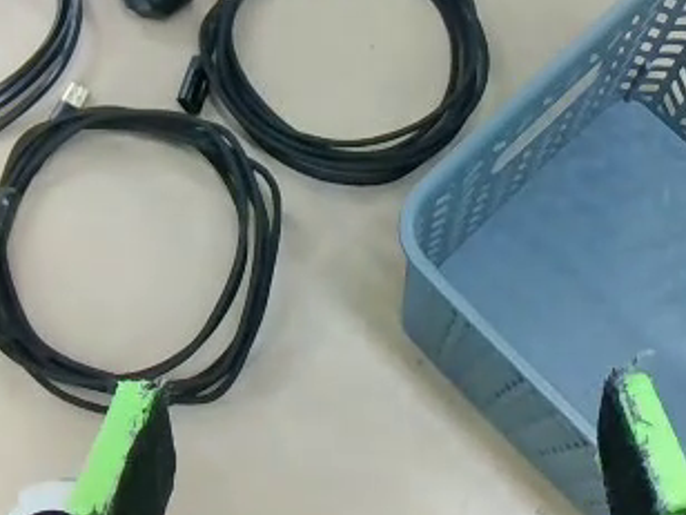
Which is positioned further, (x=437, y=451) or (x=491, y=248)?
(x=491, y=248)

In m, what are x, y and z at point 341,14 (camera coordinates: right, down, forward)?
(-0.001, -0.145, 0.470)

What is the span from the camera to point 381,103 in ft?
1.479

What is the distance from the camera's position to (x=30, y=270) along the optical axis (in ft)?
1.352

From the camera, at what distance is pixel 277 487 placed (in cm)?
38.4

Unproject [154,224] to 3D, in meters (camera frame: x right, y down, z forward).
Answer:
(-0.101, -0.017, 0.424)

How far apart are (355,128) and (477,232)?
0.090m

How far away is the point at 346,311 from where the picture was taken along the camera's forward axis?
41.3 centimetres

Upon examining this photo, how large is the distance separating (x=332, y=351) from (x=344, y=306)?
2.4cm

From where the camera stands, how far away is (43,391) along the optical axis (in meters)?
0.393

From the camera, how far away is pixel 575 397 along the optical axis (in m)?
0.399

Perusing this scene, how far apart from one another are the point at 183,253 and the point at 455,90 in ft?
0.568

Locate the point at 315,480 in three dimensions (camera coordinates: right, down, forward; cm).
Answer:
(-1.4, 10.9, 38.6)

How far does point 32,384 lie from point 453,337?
0.712ft

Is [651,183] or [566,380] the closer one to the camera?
[566,380]

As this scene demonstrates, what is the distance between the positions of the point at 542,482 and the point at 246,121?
24.6cm

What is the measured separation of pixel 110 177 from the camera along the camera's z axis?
1.415ft

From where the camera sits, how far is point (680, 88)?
0.421 m

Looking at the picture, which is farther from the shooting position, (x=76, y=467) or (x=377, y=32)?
(x=377, y=32)

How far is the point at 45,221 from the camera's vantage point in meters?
0.421

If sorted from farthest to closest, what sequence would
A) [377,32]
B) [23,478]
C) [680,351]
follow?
1. [377,32]
2. [680,351]
3. [23,478]

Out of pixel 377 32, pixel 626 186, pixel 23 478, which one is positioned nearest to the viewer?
pixel 23 478

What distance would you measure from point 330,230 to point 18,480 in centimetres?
20.9
